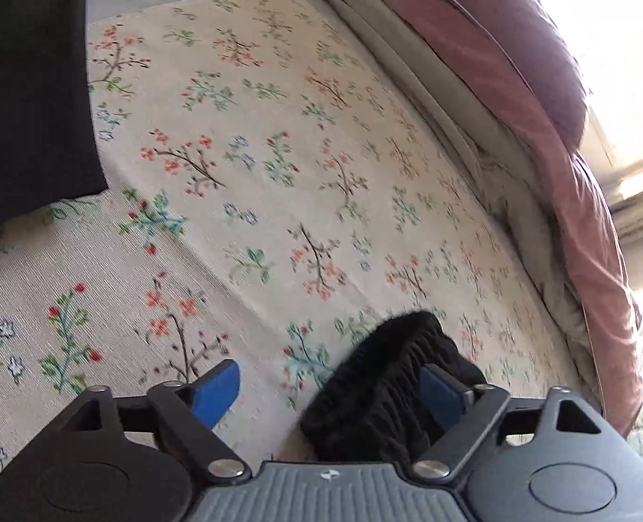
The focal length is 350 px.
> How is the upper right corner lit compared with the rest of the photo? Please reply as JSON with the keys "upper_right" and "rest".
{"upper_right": "very bright, washed out", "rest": "softer, dimmer light"}
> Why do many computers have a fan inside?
The fan moves air through the computer to carry heat away from parts such as the processor.
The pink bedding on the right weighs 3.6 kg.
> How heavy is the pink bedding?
The pink bedding weighs 3.6 kg.
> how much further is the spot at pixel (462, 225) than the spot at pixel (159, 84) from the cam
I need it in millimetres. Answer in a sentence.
The front-to-back separation from the spot at pixel (159, 84) back to the spot at pixel (462, 225) is 208 mm.
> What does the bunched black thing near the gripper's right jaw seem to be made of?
Soft, fuzzy fabric
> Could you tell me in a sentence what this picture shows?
A dark gripper with blue pads reaches over cream fabric printed with flowers and sprigs, with a bunched black cloth item by its right jaw, another dark cloth at the upper left, and pink and grey bedding along the right.
